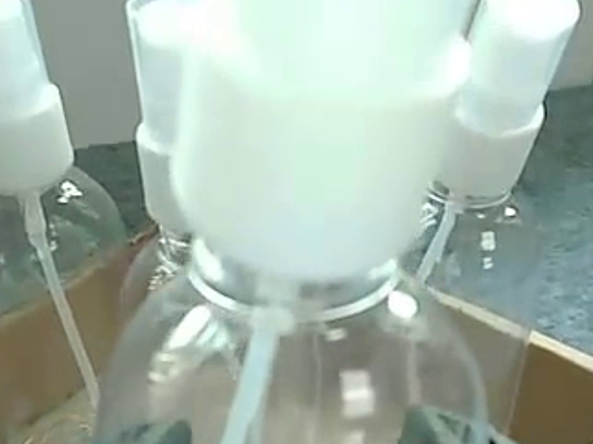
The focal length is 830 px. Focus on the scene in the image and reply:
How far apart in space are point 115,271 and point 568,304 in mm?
186

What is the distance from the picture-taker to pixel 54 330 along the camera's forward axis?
0.20 metres

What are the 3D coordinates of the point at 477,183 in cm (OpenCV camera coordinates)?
(3.8, -0.8, 17.3)

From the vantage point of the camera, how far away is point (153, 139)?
0.15m

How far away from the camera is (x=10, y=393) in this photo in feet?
0.69

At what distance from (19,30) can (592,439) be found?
178 mm

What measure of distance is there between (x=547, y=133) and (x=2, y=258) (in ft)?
1.06

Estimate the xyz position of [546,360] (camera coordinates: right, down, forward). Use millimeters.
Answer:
(70, 39, 229)

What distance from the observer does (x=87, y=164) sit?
403mm

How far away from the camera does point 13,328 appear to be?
0.20m

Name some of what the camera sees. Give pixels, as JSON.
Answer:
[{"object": "clear bottle", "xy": [295, 352]}]

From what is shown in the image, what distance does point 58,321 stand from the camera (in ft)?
0.66

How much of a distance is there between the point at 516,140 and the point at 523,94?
0.46 inches

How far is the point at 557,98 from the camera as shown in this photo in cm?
47.7

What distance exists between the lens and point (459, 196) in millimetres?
177
